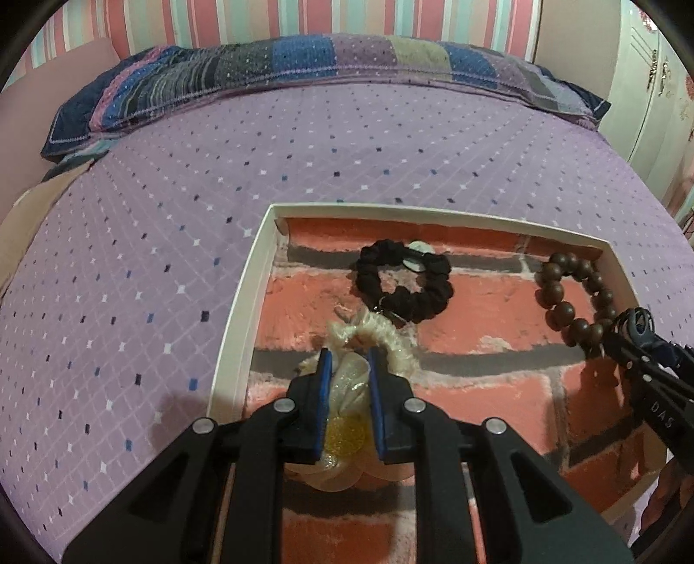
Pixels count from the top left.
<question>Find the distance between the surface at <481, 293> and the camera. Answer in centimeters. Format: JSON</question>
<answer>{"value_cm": 17.6}</answer>
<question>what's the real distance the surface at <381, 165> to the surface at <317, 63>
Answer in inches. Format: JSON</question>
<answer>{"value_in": 19.8}</answer>
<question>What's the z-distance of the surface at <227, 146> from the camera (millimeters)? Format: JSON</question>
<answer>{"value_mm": 325}</answer>
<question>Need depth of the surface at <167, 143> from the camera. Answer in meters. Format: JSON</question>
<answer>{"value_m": 0.368}</answer>
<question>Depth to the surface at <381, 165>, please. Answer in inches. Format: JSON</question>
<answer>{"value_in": 10.6}</answer>
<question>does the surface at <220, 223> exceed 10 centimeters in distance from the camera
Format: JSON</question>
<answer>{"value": true}</answer>
